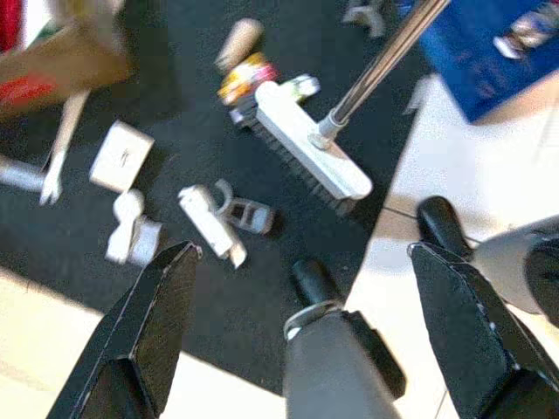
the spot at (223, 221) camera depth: 0.652 m
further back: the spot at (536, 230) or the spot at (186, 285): the spot at (536, 230)
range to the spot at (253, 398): 0.673 m
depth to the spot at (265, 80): 0.620 m
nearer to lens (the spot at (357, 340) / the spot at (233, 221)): the spot at (357, 340)
